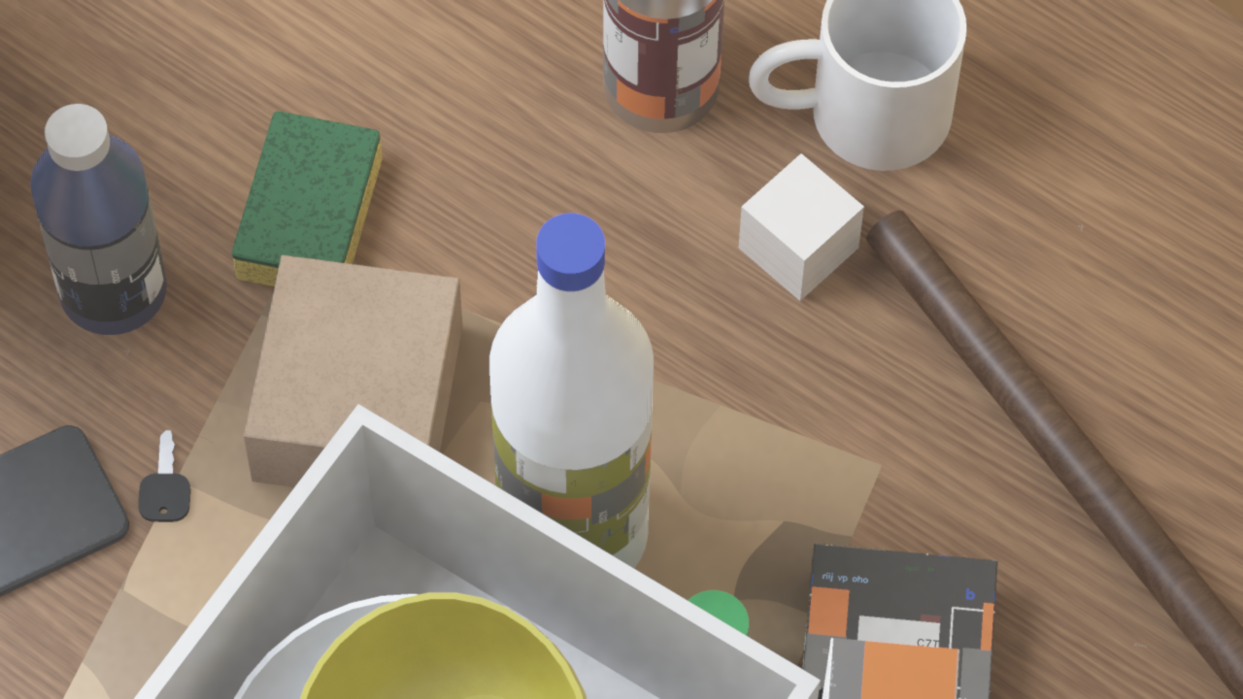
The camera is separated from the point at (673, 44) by 6 feet.
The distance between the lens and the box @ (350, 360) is 6 feet.
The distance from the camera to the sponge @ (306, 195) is 7 feet.
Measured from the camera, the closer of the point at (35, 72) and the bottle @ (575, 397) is the bottle @ (575, 397).
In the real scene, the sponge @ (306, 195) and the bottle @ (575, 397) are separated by 1 foot, point to point.
